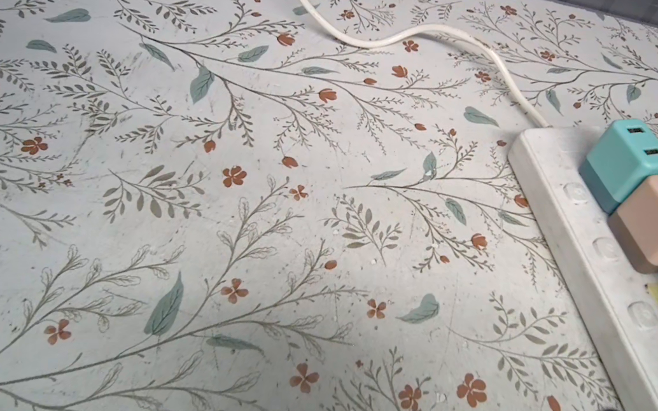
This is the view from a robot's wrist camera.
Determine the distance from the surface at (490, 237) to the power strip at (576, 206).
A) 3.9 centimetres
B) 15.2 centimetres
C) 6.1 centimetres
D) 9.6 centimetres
C
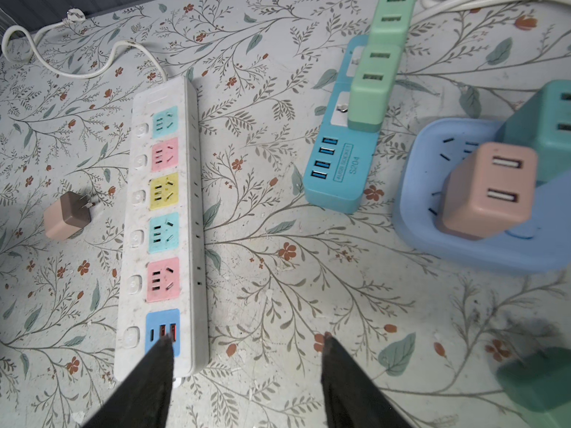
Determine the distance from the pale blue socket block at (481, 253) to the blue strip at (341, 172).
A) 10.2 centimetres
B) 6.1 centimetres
A
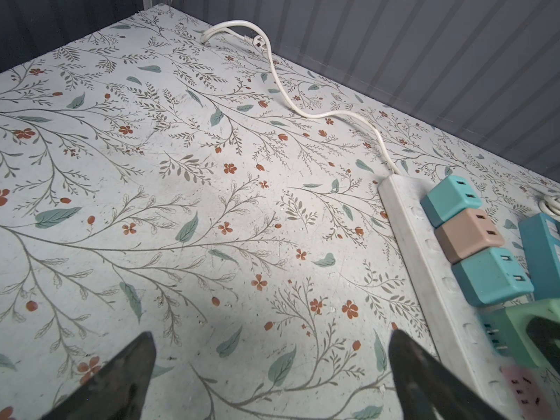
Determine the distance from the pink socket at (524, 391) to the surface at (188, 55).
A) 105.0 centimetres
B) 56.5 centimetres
B
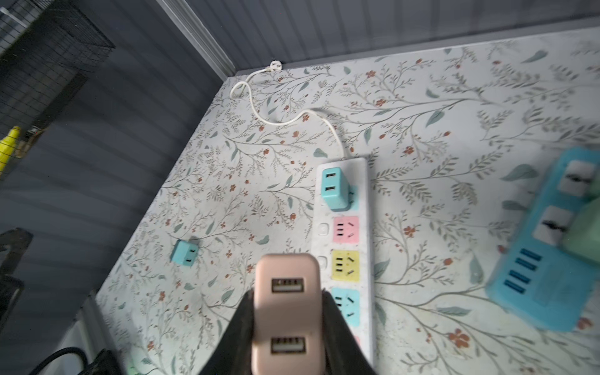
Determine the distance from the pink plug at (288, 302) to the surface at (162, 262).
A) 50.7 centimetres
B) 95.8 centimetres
A
